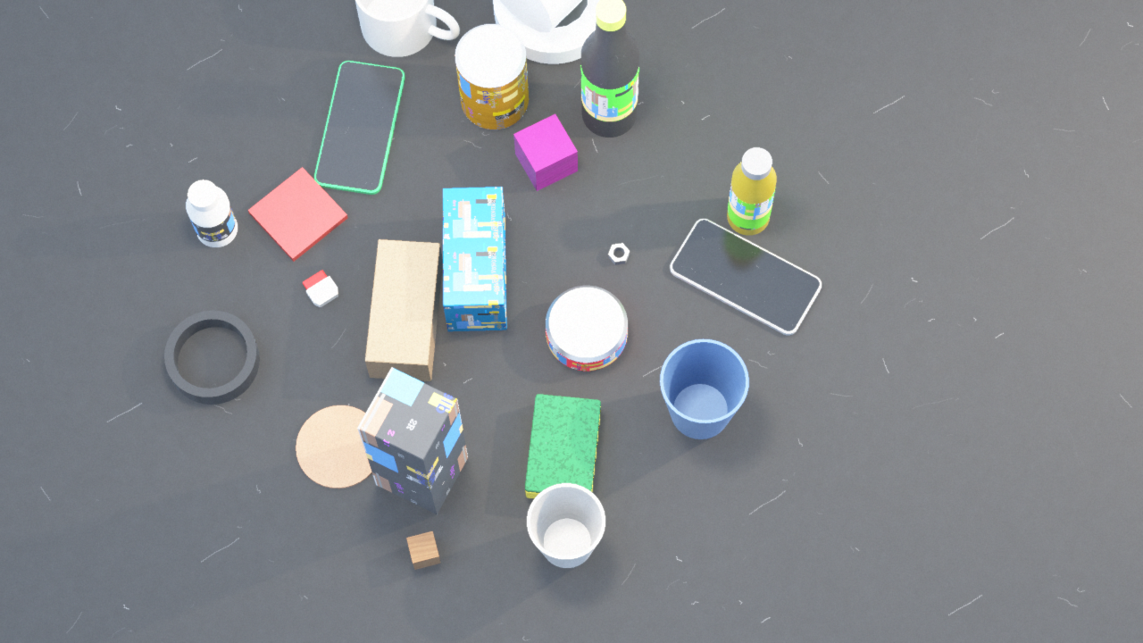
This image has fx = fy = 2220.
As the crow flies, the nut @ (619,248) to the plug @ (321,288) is 0.32 m.
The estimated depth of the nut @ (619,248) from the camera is 2.34 m.
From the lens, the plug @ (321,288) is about 2.33 m away.
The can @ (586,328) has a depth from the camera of 2.28 m.
